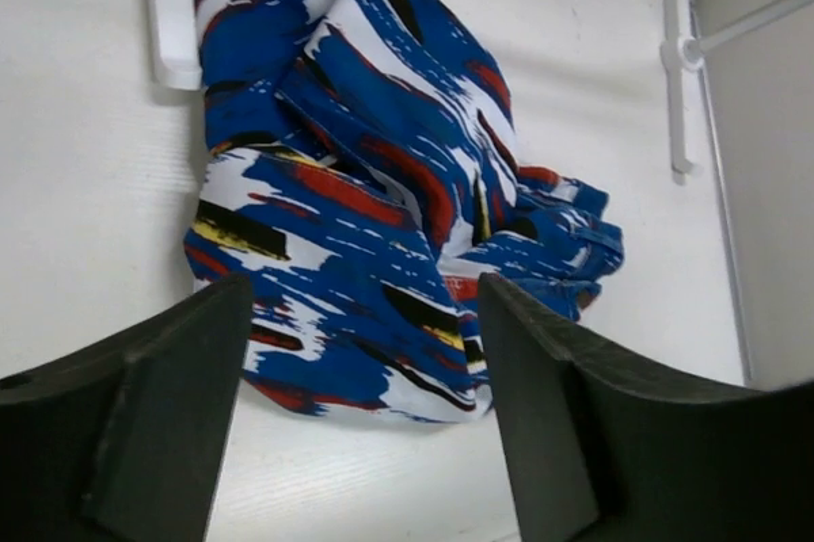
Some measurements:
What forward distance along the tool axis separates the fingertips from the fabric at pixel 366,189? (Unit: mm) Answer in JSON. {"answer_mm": 180}
